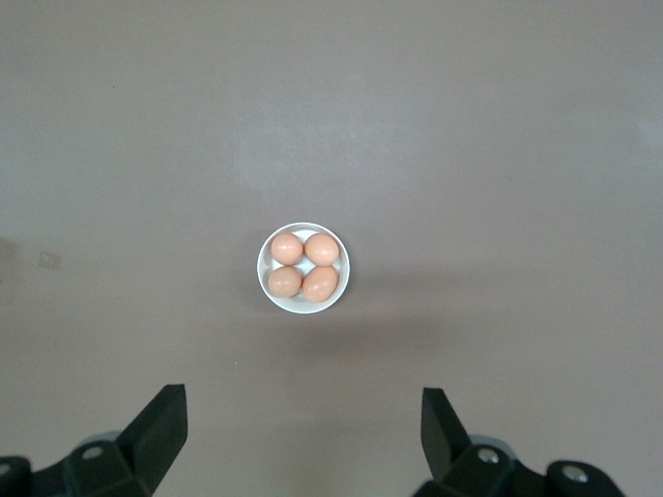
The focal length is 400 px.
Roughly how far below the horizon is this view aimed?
83 deg
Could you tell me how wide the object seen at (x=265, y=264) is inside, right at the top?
11 cm
